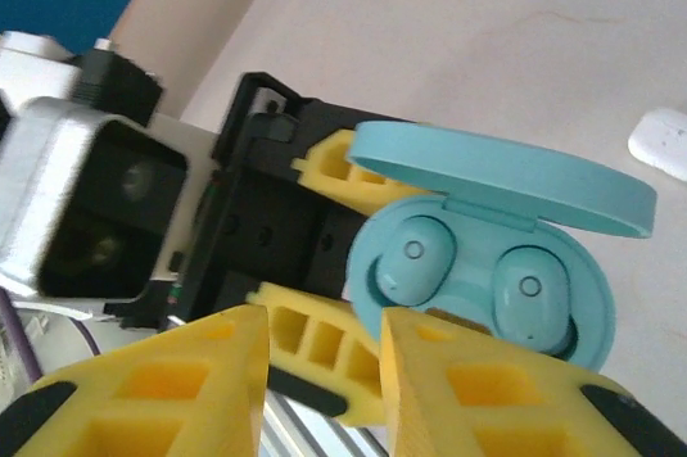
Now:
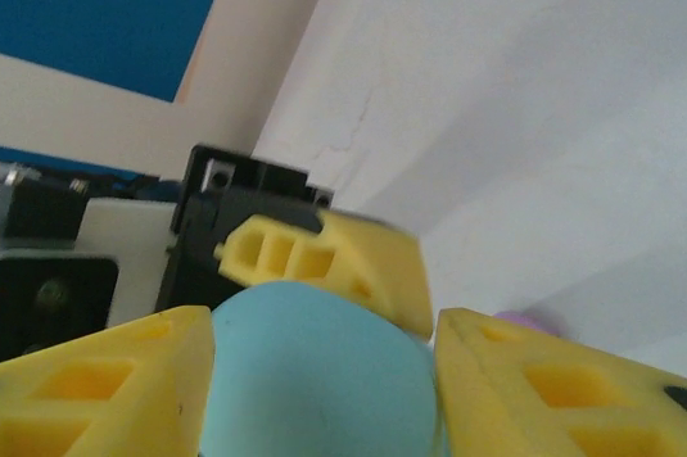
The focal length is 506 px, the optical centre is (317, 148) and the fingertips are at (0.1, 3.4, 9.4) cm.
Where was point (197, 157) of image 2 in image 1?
[250, 83]
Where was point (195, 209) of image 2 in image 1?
[259, 129]
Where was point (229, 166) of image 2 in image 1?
[280, 96]
